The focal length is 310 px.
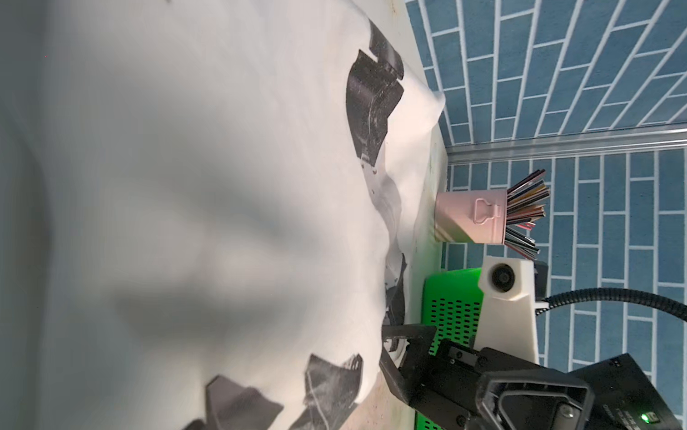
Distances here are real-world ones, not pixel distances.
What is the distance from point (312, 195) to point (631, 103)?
672 mm

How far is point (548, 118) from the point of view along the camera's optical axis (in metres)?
0.625

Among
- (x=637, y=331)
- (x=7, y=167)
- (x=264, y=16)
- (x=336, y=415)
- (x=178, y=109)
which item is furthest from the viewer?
(x=637, y=331)

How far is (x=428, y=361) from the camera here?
0.254 meters

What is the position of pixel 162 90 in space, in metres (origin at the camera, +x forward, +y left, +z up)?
(0.079, 0.045, 0.028)

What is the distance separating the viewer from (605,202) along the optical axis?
0.643 meters

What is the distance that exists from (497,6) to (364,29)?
1.035ft

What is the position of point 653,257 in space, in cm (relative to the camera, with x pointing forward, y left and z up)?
(59.3, -58.9, -7.9)

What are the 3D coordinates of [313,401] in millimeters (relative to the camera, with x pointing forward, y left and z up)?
(128, 13, -78)

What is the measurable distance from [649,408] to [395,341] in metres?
0.174

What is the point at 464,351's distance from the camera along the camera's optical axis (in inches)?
9.42

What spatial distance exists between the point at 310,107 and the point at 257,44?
0.109 feet

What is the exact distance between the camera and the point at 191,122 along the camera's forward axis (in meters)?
0.084

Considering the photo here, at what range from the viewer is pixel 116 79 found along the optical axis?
74mm

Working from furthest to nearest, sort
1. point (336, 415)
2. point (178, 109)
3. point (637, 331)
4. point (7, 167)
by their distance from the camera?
point (637, 331)
point (336, 415)
point (178, 109)
point (7, 167)

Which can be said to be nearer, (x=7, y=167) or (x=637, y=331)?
(x=7, y=167)

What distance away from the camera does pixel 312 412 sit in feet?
0.419

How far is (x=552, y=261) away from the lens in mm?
653

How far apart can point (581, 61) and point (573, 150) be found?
0.262 meters

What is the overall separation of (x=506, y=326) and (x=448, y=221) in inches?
14.00

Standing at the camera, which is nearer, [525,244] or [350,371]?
[350,371]

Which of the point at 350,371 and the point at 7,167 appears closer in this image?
the point at 7,167

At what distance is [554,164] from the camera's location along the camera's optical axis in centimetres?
69.5
